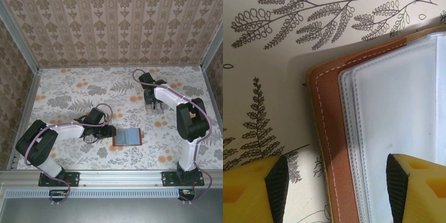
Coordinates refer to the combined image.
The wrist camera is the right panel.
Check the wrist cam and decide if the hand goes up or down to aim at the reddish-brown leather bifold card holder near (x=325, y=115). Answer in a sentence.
To be aimed dead at the reddish-brown leather bifold card holder near (x=325, y=115), I should move in my camera view up.
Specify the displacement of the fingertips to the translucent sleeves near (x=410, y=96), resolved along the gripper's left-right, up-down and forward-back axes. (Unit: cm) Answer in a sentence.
The three-part move needed to put the fingertips on the translucent sleeves near (x=410, y=96) is 3.8 cm right, 1.0 cm up and 3.5 cm forward.
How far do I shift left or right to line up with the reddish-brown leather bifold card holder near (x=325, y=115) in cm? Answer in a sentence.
With respect to the gripper tips, the lateral displacement of the reddish-brown leather bifold card holder near (x=325, y=115) is 0.4 cm left.
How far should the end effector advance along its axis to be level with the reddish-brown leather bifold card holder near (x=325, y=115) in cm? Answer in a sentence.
The fingertips would draw level with the reddish-brown leather bifold card holder near (x=325, y=115) after a forward move of 0.7 cm.
